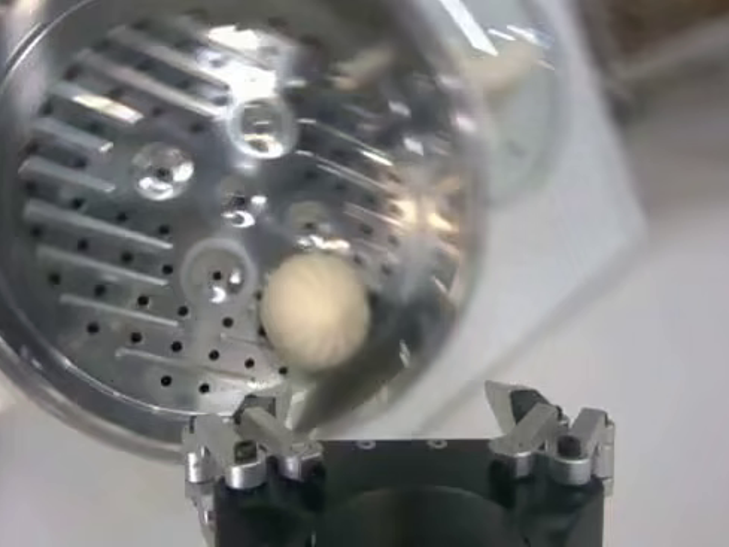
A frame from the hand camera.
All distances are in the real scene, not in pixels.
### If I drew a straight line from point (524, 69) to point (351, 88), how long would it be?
25.9 centimeters.

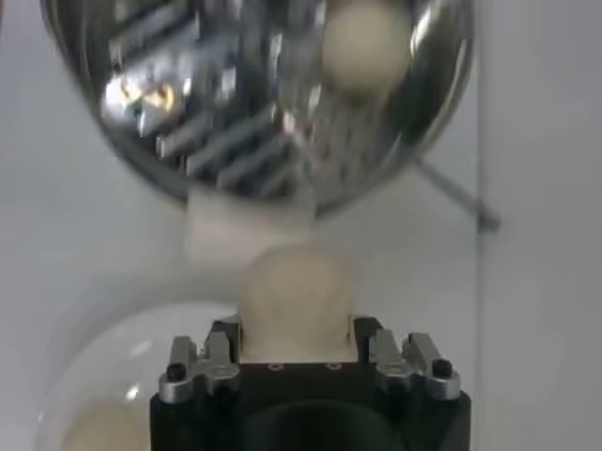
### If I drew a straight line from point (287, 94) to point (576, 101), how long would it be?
45.9 centimeters.

